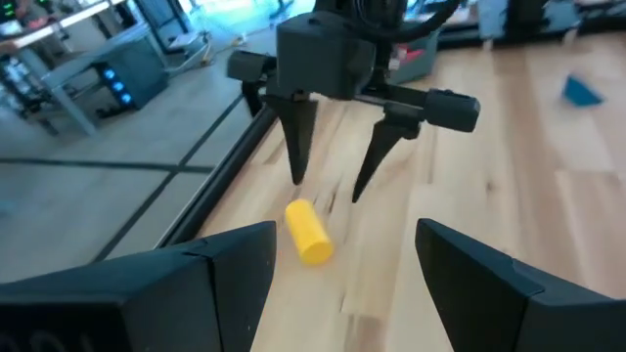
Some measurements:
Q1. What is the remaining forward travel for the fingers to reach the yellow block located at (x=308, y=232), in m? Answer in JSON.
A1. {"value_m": 0.159}

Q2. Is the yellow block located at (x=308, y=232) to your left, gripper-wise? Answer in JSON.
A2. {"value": true}

